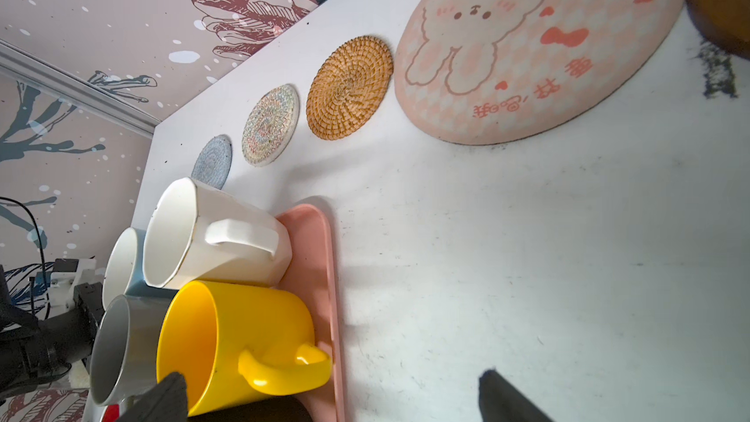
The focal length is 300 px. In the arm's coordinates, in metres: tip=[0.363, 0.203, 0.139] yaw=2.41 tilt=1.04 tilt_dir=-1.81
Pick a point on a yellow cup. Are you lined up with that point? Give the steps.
Yellow cup: at (238, 340)
Spot straight below the gripper: (453, 367)
Offset right in the image ≈ -0.103 m
Offset up in the image ≈ 0.015 m
Image right, in the arm's axes = (cos(yaw), sin(yaw)) = (cos(2.41), sin(2.41)) = (-0.744, 0.668)
Image up, in the arm's axes = (-sin(yaw), cos(yaw)) = (-0.668, -0.744)
Move = offset right · image right + offset up · image up = -0.103 · (-0.744, 0.668) + 0.015 · (-0.668, -0.744) = (0.067, -0.080) m
Target = tip + move = (0.363, 0.203) + (0.067, -0.080) = (0.430, 0.123) m
Distance to move = √(0.067² + (-0.080)²) = 0.104 m
Lined up (within 0.02 m)? 0.104 ≥ 0.02, so no
